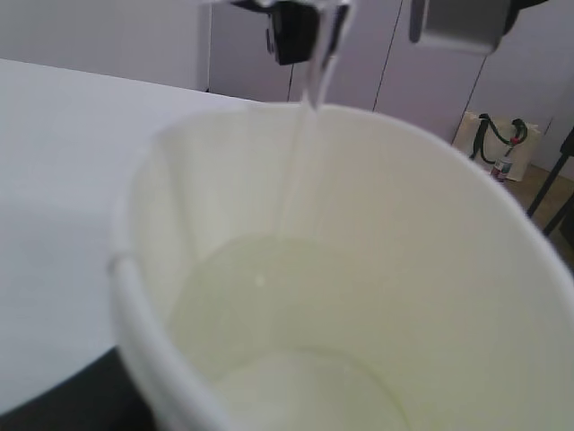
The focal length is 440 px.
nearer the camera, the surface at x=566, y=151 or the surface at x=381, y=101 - the surface at x=566, y=151
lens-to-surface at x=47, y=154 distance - 33.3 cm
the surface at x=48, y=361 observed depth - 19.7 cm
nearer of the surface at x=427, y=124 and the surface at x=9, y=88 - the surface at x=9, y=88
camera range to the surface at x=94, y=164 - 33.2 cm
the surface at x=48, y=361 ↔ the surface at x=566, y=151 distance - 160.6 cm
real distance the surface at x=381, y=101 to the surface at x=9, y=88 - 157.7 cm
